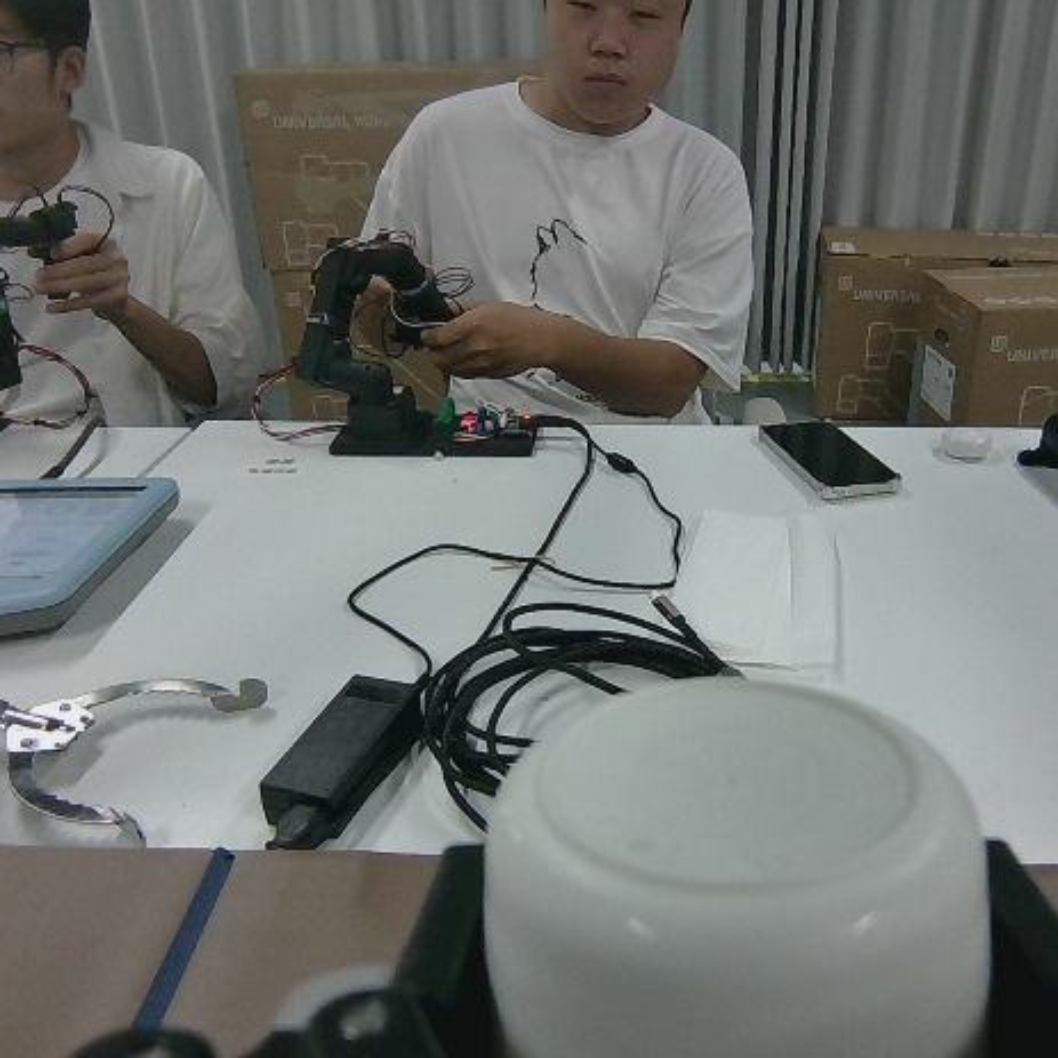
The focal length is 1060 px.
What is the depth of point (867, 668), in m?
0.714
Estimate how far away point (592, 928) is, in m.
0.106
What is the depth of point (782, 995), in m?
0.101
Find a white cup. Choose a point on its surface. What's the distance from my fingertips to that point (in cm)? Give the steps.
Where the fingertips would meet: pixel (722, 892), depth ≈ 16.0 cm
White cup: pixel (739, 864), depth ≈ 10.9 cm
Ahead = object depth - fingertip depth = 10.9 - 16.0 = -5.1 cm
Right of the fingertips ≈ -0.2 cm
Down from the fingertips ≈ -2.1 cm
Total distance = sqrt(ahead^2 + right^2 + down^2) = sqrt((-5.1)^2 + (-0.2)^2 + (-2.1)^2) = 5.5 cm
